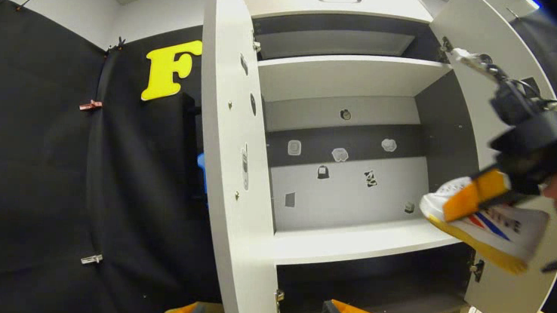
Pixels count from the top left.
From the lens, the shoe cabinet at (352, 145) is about 69.9 cm away.
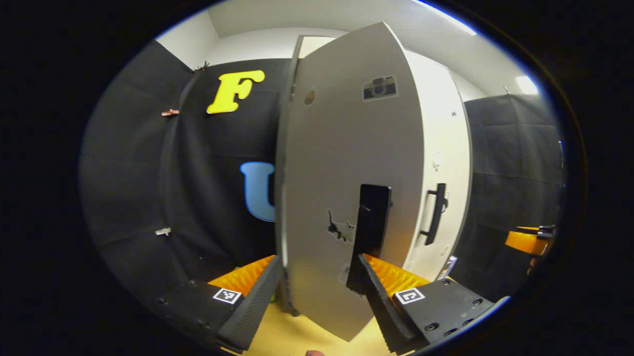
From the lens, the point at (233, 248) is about 73.5 cm away.
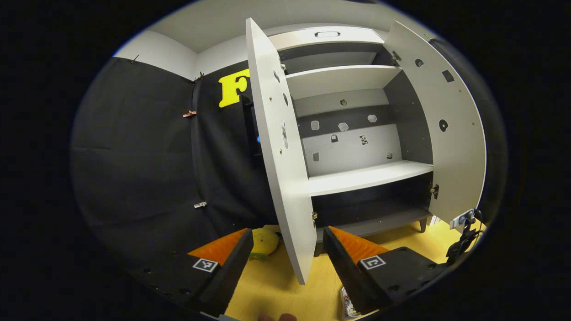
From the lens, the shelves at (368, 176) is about 46.6 cm away.
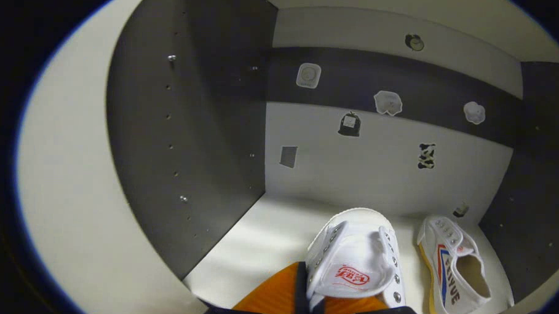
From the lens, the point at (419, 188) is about 28.2 cm away.
